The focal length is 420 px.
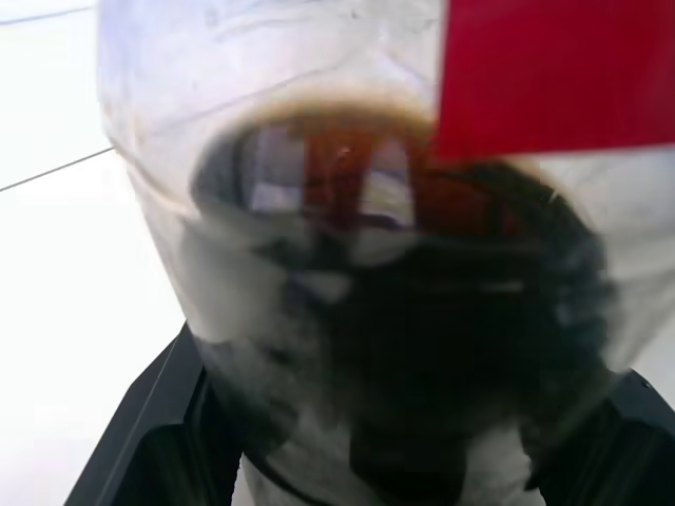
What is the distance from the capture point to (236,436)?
0.236ft

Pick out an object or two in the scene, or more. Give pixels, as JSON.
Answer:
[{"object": "dark drink", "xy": [422, 316]}, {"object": "red label", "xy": [548, 75]}]

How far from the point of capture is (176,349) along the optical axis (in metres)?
0.072

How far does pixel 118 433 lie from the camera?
60mm

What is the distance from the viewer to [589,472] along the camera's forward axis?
0.068 metres

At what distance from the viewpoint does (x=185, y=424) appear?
2.40 inches

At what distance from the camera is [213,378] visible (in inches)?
2.76
